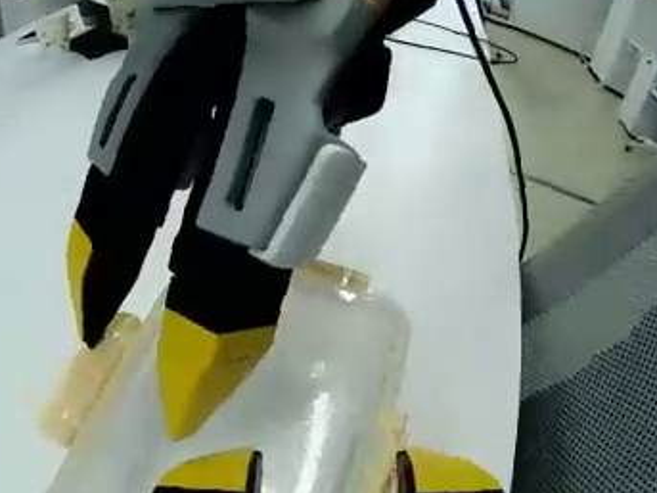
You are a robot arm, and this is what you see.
### camera to the spot at pixel column 267, row 470 distance pls
A rough figure will do.
18cm

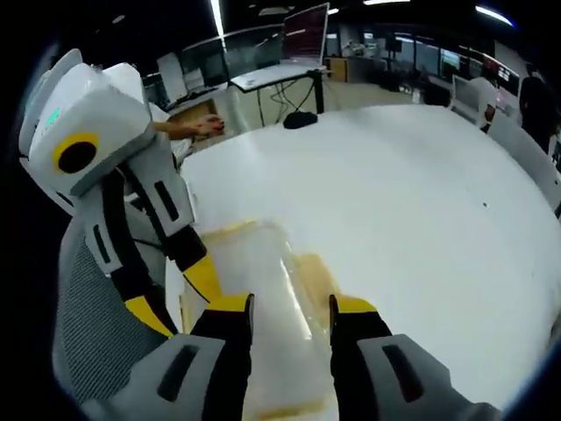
### camera to the latch near column 315, row 274 distance pls
A rough figure will do.
21cm

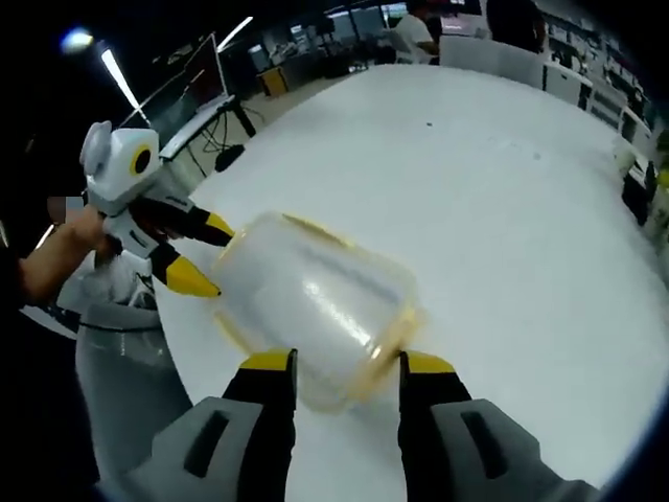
### camera to the spot at pixel column 273, row 207 distance pls
A rough figure will do.
33cm

